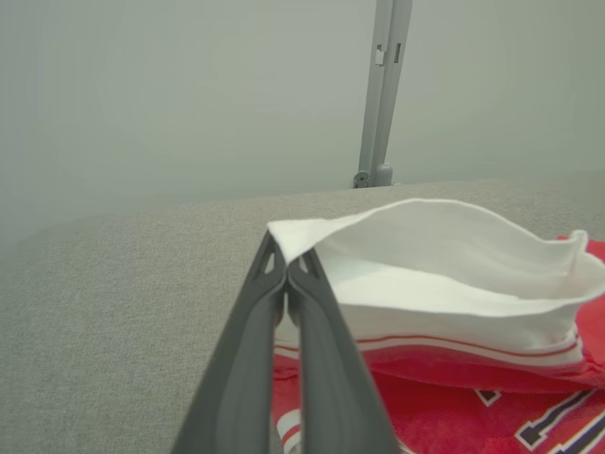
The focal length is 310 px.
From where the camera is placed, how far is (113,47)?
490mm

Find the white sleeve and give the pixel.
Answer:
(440, 251)

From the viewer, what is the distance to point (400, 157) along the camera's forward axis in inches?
28.85

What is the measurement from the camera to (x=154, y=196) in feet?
2.200

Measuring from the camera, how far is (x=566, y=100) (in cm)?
70.6

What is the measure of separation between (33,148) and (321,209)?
0.613 m

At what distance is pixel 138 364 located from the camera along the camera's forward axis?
0.215 m

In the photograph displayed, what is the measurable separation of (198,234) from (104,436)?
7.75 inches

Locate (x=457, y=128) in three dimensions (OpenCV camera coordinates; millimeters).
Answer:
(346, -222, 708)

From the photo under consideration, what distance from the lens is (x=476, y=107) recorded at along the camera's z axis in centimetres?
68.5

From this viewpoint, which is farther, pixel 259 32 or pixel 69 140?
pixel 69 140

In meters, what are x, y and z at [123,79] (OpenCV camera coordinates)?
(-0.327, -0.271, 0.521)

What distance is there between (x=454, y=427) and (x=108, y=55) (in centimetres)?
67.2

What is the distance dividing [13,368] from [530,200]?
54.9 cm

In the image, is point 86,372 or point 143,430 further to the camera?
point 86,372

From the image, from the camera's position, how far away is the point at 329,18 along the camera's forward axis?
524 millimetres

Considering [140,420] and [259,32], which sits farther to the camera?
[259,32]

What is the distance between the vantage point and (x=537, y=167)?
80.3 cm
